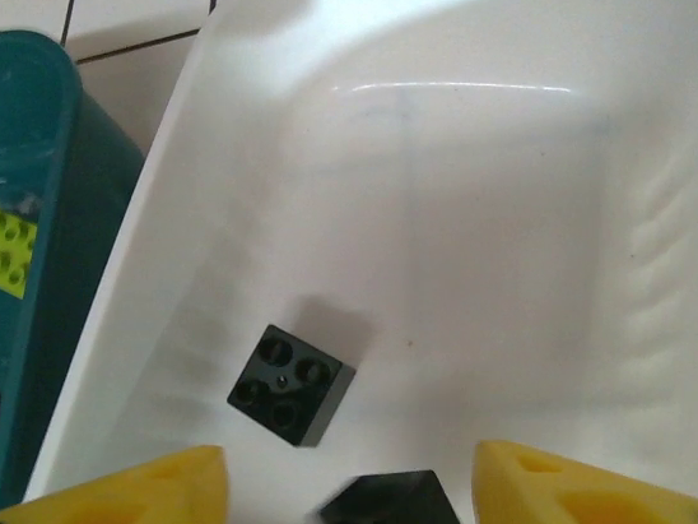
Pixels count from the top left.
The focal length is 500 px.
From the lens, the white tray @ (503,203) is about 0.190 m away.
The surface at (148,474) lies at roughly 0.075 m from the camera.
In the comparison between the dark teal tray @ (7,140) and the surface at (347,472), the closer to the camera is the surface at (347,472).
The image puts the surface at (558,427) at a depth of 0.160 m.
